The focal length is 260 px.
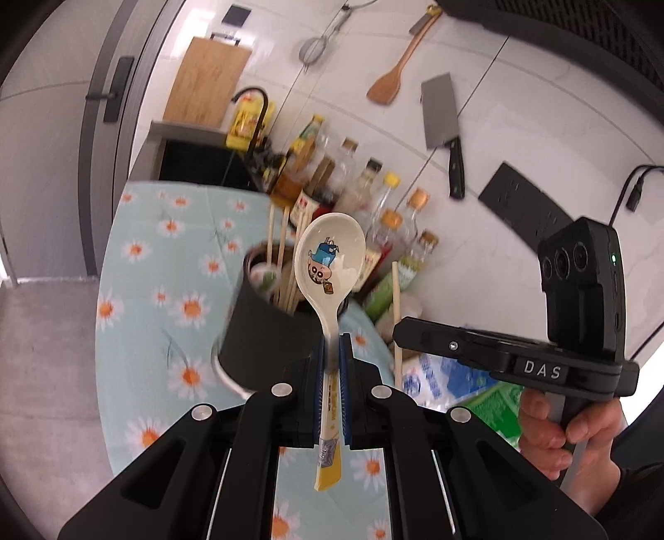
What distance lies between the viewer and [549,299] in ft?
0.483

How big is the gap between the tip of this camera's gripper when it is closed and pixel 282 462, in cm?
21.6

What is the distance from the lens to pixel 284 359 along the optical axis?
0.239 meters

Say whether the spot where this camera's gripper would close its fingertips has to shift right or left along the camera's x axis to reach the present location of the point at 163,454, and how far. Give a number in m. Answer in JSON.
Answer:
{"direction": "left", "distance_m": 0.046}

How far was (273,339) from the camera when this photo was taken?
21.4cm

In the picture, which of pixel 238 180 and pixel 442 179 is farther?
pixel 238 180

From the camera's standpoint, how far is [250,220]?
1.874 ft

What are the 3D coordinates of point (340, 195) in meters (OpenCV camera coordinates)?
(0.017, -0.186, 0.559)

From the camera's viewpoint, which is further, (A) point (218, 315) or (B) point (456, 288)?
(B) point (456, 288)

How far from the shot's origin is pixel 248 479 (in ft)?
0.139

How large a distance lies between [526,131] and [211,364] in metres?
0.614

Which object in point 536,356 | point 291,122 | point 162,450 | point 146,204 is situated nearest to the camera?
point 162,450

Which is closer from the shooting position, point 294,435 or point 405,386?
point 294,435

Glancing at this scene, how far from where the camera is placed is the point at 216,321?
1.114 feet

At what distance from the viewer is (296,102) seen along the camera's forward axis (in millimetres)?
845

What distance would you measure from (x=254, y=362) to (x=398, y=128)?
558 mm

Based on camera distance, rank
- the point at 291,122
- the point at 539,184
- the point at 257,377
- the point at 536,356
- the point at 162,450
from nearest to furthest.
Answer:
the point at 162,450 → the point at 536,356 → the point at 257,377 → the point at 539,184 → the point at 291,122

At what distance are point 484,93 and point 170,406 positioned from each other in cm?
70.9

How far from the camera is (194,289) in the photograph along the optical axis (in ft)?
1.170

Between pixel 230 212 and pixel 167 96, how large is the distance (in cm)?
67.9

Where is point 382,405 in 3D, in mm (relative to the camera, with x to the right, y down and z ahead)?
(15, 40, 72)

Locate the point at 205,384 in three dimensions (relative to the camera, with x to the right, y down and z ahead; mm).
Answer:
(-155, 129, 264)

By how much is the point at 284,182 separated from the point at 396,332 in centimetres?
60.1

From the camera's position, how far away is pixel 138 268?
0.321 metres

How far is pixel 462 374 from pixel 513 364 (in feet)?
1.024

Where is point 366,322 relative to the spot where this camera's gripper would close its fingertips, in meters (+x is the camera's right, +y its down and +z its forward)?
(0.064, 0.053, 0.363)

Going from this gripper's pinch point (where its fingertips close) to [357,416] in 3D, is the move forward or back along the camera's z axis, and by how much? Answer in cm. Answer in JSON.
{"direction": "back", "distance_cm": 5.9}
